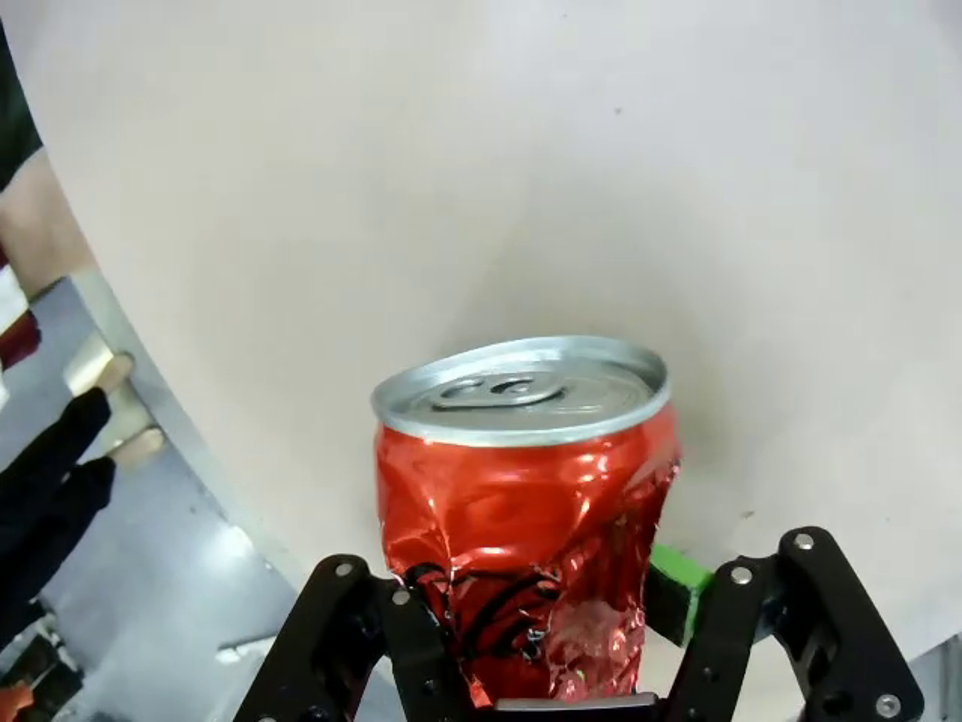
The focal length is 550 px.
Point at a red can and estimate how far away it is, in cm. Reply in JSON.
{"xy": [529, 452], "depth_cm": 9.6}
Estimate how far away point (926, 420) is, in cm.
12.8
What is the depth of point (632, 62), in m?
0.110
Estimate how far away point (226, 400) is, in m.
0.160
